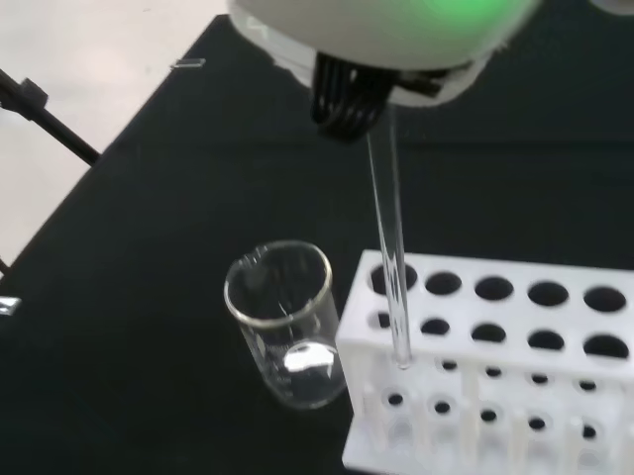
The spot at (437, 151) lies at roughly 59.1 centimetres from the camera.
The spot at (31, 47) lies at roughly 285.6 centimetres from the camera.
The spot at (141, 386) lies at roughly 45.3 centimetres from the camera.
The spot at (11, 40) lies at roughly 295.9 centimetres from the camera.
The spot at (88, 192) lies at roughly 65.1 centimetres from the camera.
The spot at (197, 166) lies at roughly 65.0 centimetres from the camera.
